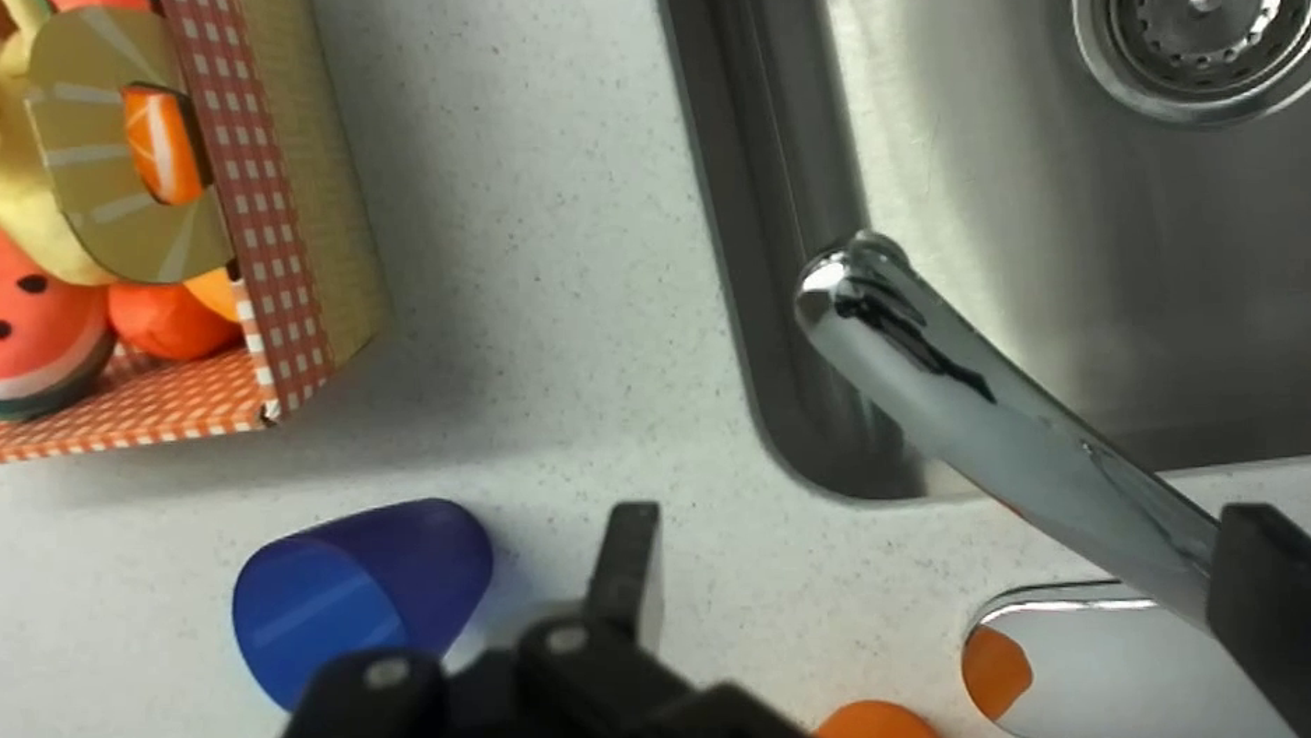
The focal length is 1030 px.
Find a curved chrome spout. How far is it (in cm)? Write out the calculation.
Pixel: (974, 413)
Endpoints: (977, 483), (1051, 397)
Apparent size = √((1051 - 977)² + (483 - 397)²) = 113 px
Physical size ≈ 2.4 cm
Distance from the camera = focal length · physical size / apparent size = 1030 · 2.4 / 113 = 21.9 cm
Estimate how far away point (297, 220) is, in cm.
34.9
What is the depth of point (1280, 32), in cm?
30.7
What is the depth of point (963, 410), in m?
0.21
